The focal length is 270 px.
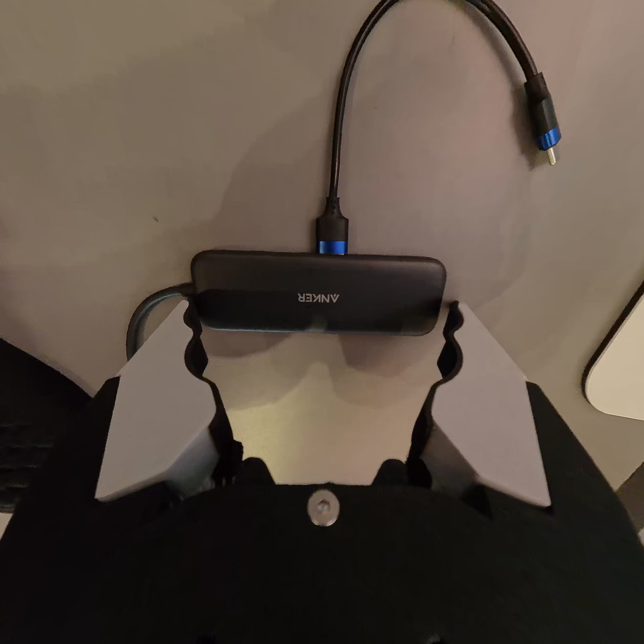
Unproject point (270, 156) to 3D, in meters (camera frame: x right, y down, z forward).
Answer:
(-0.022, -0.072, 0.117)

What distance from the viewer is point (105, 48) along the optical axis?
10.4 centimetres

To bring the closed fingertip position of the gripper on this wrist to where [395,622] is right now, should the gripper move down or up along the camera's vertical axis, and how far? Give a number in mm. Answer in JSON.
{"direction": "down", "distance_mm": 57}

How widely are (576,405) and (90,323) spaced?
0.955ft

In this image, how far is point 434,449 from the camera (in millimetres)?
68

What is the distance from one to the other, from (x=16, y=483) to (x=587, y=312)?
0.351 metres

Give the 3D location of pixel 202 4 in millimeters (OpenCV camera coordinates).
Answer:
(-44, -116, 99)

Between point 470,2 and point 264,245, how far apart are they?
0.385 feet

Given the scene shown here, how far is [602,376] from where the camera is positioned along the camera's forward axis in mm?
155

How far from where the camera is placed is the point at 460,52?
103 millimetres

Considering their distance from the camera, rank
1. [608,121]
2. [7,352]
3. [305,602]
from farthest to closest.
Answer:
[7,352], [608,121], [305,602]

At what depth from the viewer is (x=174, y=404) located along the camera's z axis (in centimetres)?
7.3

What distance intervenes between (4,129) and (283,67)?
0.120m

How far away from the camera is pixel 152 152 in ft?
0.384

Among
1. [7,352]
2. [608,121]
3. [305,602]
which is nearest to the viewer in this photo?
[305,602]

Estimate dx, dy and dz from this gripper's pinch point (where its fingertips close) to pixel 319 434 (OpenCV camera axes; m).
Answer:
(-0.002, 0.089, 0.027)

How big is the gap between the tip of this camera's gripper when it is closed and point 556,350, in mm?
136

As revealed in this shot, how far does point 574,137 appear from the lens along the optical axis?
0.113 m

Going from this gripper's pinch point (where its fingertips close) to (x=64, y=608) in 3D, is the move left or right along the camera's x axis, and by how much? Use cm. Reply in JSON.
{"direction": "left", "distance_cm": 3.9}

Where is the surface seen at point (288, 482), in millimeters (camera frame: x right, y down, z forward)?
(-24, 117, 197)

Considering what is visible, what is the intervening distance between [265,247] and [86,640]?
125 mm

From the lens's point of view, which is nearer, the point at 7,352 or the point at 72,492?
the point at 72,492

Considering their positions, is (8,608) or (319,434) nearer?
(8,608)

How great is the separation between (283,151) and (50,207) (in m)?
0.112

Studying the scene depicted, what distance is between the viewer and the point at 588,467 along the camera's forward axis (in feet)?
0.199

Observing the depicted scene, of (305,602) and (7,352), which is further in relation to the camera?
(7,352)

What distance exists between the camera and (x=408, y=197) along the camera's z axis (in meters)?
0.123
